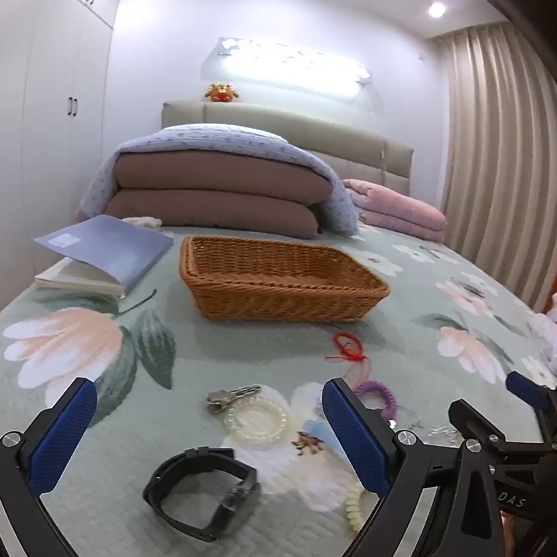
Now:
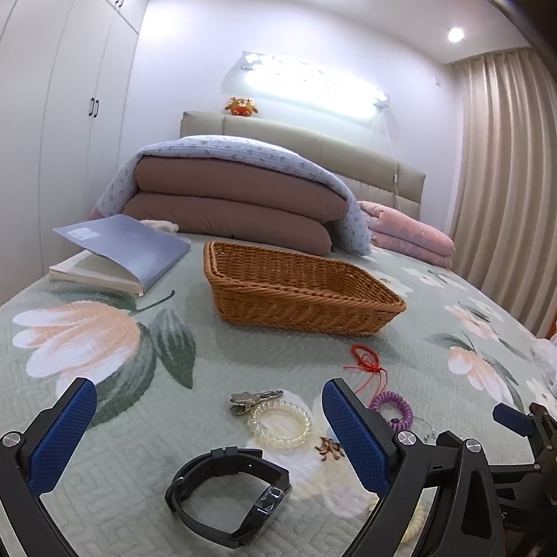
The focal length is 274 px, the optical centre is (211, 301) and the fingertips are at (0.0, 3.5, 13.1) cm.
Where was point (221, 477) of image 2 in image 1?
[198, 474]
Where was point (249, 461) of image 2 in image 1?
[221, 460]
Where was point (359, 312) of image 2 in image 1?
[340, 300]
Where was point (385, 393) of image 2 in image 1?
[368, 382]
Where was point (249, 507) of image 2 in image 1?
[218, 505]
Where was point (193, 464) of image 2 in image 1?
[168, 464]
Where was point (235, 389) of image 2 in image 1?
[212, 387]
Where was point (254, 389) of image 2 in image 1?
[231, 385]
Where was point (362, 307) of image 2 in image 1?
[342, 295]
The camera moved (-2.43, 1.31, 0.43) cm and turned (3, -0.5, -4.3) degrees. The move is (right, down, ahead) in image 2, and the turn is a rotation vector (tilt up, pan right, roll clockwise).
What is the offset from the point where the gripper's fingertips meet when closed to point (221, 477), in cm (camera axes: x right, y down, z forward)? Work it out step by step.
In image 1: (198, 474)
Lens distortion: too large to triangulate
Depth by eye ≈ 15.6 cm
Right of the camera ≈ 0.7 cm
Down from the camera ≈ 11.8 cm
Offset = (right, down, depth) - fingertips = (0.7, 11.8, 15.6) - (0.0, 3.5, 13.1) = (0.7, 8.3, 2.5) cm
Between the fingers? no
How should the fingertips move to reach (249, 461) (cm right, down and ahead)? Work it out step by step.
In image 1: (221, 460)
Lens distortion: too large to triangulate
Depth by eye ≈ 14.8 cm
Right of the camera ≈ 2.4 cm
Down from the camera ≈ 10.0 cm
Offset = (right, down, depth) - fingertips = (2.4, 10.0, 14.8) - (0.0, 3.5, 13.1) = (2.4, 6.5, 1.7) cm
Between the fingers? no
